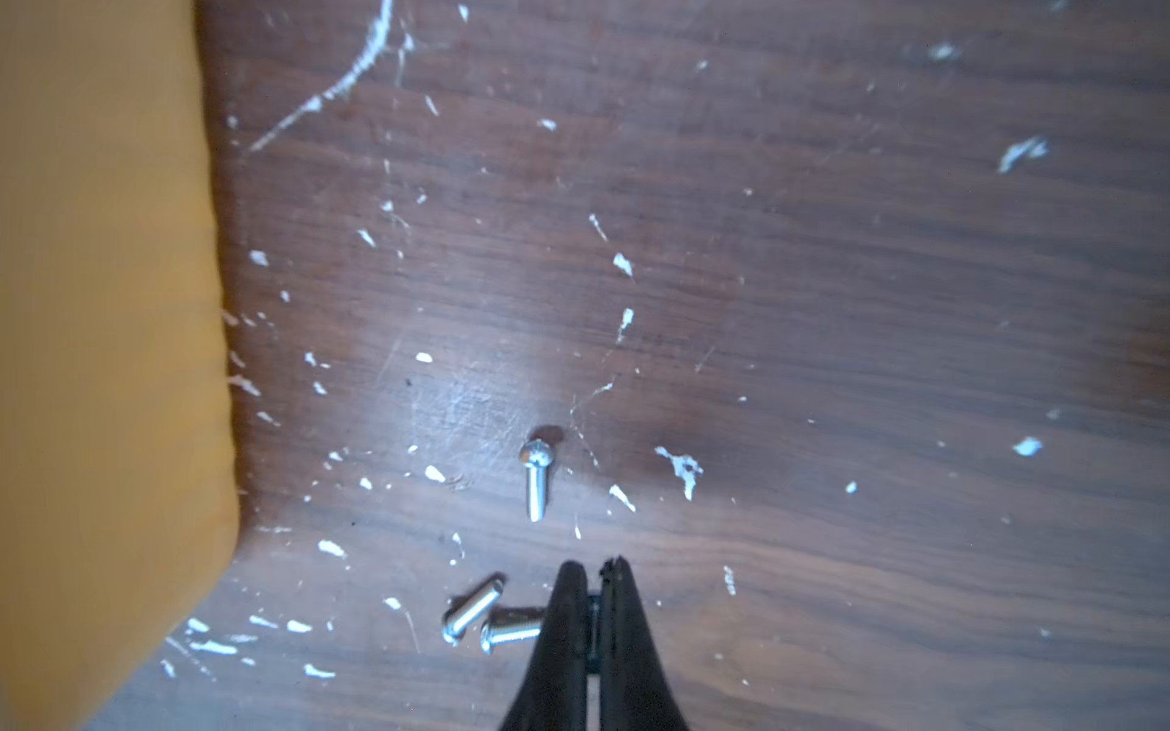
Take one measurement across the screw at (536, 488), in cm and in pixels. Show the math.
Real span ≈ 2.4 cm
Opposite edges: (536, 439), (536, 521)
Span in pixels = 521 − 439 = 82 px
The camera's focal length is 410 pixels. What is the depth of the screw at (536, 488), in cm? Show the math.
Distance from the camera = focal length × real span ÷ span in pixels = 410 × 2.4 ÷ 82 = 12.0 cm
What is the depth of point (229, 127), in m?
0.10
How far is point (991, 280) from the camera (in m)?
0.10
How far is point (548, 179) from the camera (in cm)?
10.1
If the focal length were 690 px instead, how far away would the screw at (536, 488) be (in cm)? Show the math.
Distance from the camera = focal length × real span ÷ span in pixels = 690 × 2.4 ÷ 82 = 20.2 cm
